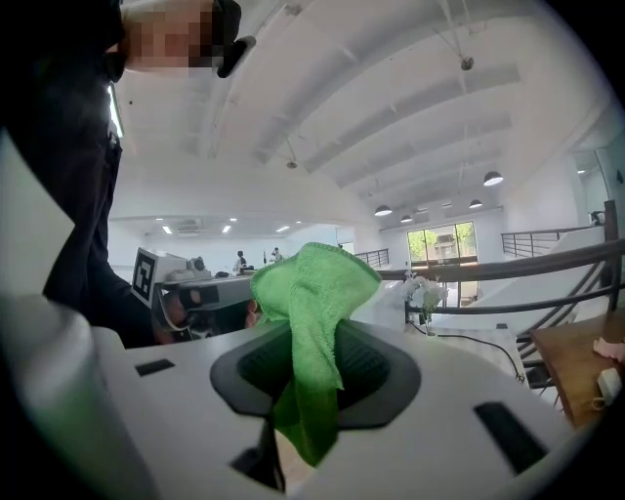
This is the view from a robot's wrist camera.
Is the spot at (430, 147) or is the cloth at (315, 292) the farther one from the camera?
spot at (430, 147)
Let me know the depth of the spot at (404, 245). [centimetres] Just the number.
555.5
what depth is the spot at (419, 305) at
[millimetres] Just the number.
369
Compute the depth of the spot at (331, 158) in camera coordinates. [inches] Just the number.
124.6
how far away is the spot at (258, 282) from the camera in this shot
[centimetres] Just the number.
11.1
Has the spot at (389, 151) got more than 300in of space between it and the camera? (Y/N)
N
